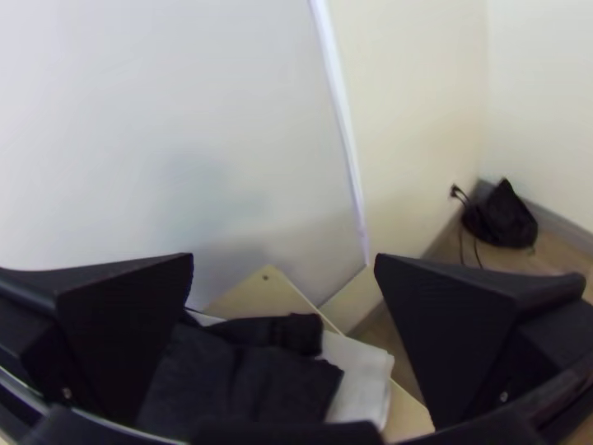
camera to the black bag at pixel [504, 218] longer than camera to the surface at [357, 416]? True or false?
true
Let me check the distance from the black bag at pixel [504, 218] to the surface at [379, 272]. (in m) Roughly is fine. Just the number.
1.45
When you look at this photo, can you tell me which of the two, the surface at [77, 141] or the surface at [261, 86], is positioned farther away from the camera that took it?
surface at [261, 86]
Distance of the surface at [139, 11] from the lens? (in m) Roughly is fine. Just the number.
0.23
